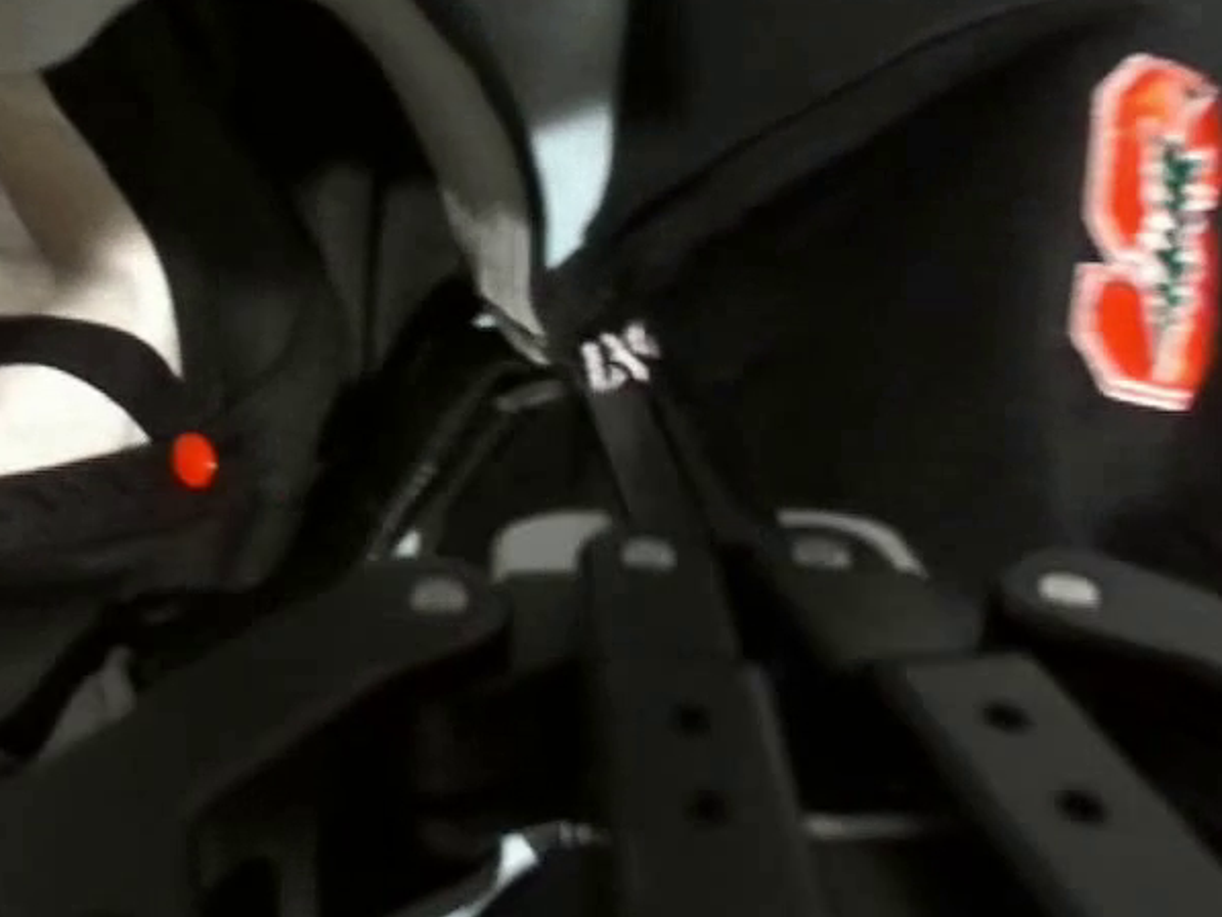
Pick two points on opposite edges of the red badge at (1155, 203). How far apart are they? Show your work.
True size ≈ 5.6 cm
Endpoints: (1134, 405), (1171, 63)
Size in pixels = √((1171 - 1134)² + (405 - 63)²) = 344 px
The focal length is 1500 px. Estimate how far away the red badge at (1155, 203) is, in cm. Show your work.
Depth = focal length · true size / size in pixels = 1500 · 5.6 / 344 = 24.4 cm
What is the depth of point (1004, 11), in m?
0.241
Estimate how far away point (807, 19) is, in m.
0.247
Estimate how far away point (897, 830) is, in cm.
10.1
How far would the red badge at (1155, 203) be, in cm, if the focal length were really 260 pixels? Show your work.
Depth = focal length · true size / size in pixels = 260 · 5.6 / 344 = 4.2 cm
